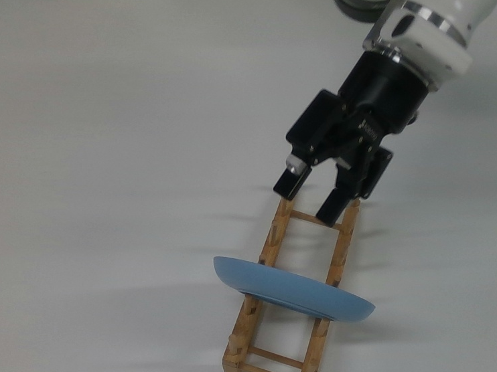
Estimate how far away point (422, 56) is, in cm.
53.4
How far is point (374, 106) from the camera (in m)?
0.55
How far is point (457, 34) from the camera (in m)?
0.55
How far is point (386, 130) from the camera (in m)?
0.59
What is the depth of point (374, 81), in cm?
55.2
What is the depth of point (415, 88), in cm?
55.6
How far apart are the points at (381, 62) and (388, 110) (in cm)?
4.6
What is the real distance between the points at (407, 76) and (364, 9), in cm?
15.2
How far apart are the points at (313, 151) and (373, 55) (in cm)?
11.1
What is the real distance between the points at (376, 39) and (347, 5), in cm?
12.9
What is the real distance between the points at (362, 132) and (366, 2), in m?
0.17
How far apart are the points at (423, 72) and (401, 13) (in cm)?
5.9
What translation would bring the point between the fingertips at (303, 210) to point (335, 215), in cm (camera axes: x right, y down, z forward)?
3.5, 0.5, 3.0
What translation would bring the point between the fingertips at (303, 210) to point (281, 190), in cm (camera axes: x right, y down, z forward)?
-2.2, -1.8, -4.1
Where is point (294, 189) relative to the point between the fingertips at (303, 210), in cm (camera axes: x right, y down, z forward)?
-1.0, -1.9, -4.6
